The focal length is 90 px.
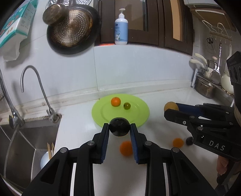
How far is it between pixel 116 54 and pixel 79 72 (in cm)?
17.7

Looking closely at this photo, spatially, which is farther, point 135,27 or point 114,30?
point 135,27

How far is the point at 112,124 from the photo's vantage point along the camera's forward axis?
11.4 cm

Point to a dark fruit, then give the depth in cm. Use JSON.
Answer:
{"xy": [119, 127], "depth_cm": 11.0}

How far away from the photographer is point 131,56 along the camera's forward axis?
38.3 cm

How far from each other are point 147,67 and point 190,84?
456 mm

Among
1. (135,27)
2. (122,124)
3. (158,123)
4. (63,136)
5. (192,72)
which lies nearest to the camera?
(122,124)

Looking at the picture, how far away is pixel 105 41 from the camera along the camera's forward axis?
37.3 centimetres

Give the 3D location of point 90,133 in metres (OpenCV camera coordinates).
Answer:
(-0.093, 0.101, 0.278)

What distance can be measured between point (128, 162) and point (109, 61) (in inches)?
14.83

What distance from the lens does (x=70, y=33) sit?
0.23 meters

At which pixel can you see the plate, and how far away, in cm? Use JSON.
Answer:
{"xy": [140, 119], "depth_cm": 31.2}

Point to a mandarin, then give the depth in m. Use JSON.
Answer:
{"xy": [115, 101], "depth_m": 0.376}

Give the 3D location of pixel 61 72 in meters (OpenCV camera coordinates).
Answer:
(-0.254, -0.133, 0.331)

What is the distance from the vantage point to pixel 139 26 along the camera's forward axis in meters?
0.37

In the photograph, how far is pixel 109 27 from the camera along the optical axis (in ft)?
1.09

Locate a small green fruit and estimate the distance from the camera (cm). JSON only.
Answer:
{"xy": [126, 106], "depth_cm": 36.2}

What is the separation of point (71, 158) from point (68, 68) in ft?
1.24

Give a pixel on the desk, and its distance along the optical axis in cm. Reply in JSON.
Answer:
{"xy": [78, 120], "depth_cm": 32.4}

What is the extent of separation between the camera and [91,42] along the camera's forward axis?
11.63 inches

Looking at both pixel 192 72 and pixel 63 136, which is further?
pixel 192 72

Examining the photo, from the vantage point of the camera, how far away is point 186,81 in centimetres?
56.0
